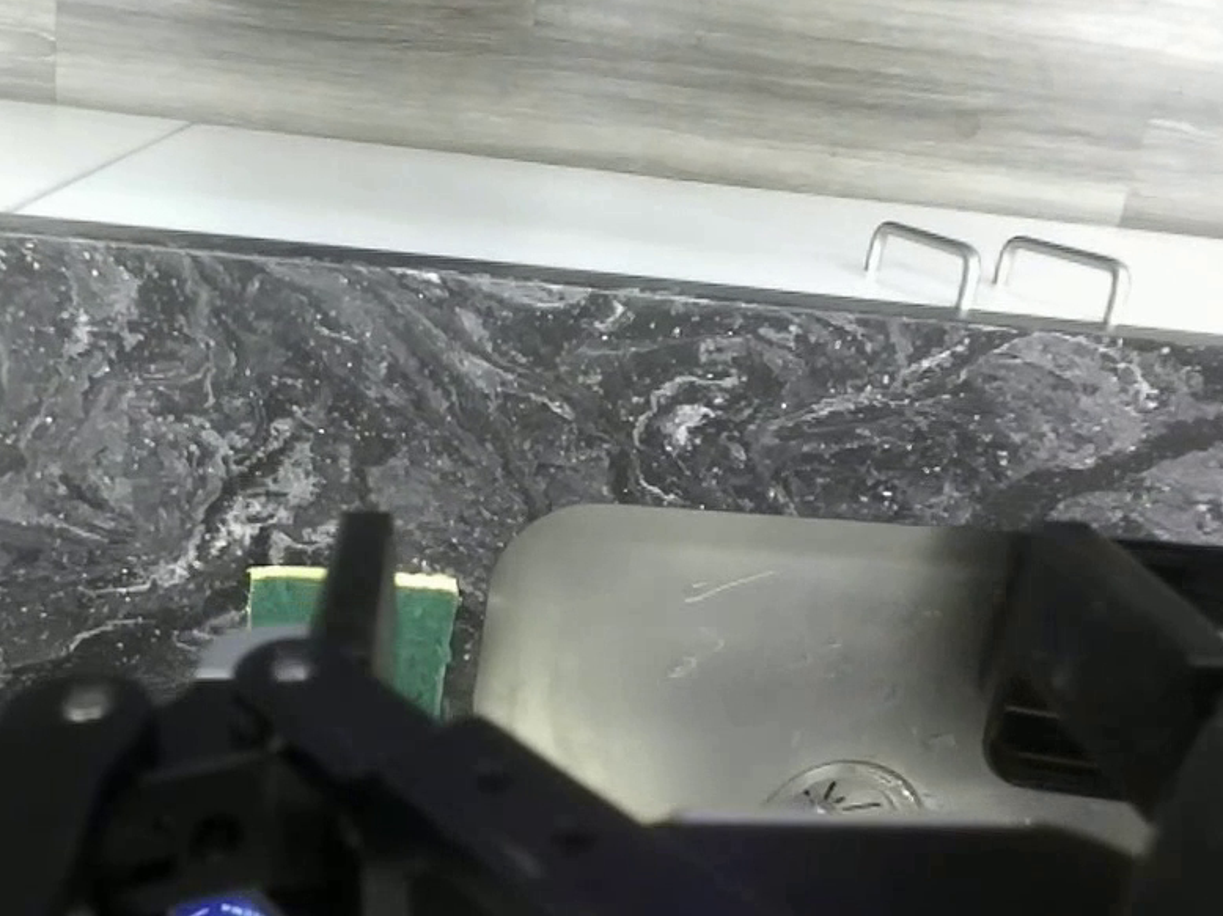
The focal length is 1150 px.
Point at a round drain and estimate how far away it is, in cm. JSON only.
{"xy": [849, 787], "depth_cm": 71.9}
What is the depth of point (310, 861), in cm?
11.7
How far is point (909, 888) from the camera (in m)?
0.088
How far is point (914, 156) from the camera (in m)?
1.369
